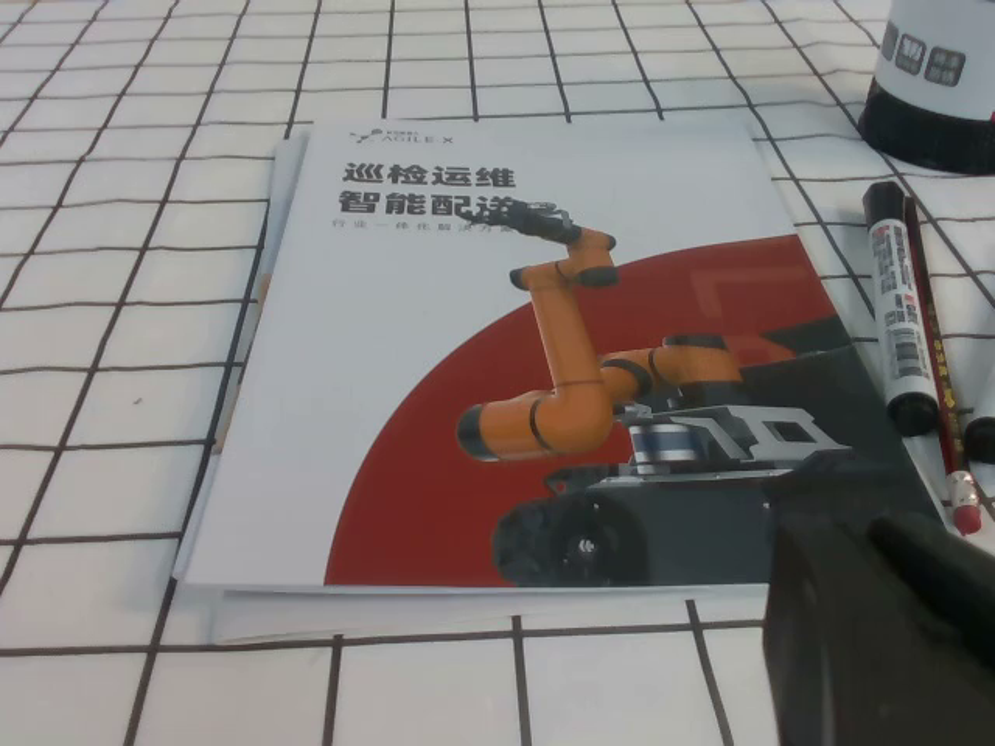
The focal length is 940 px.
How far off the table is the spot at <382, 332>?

Its height is 0.0 inches.

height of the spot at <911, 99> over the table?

Its height is 1.0 inches.

